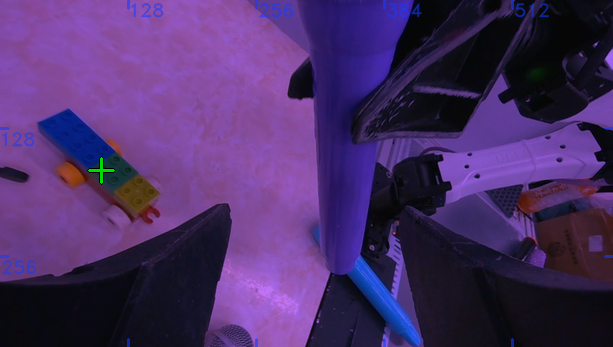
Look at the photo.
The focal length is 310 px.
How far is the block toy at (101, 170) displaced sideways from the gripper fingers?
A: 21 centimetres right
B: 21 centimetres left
B
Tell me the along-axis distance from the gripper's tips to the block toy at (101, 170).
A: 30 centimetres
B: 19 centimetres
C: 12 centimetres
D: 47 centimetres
C
